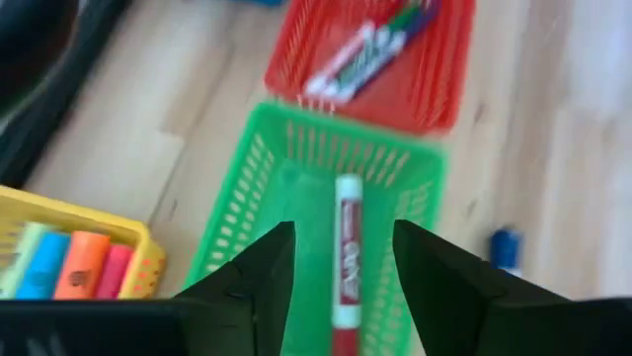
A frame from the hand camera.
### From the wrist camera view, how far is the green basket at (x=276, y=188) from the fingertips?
4.9 inches

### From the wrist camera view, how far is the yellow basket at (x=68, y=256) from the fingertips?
6.7 inches

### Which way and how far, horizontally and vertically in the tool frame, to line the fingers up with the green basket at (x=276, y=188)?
left by 1.6 inches and down by 1.1 inches

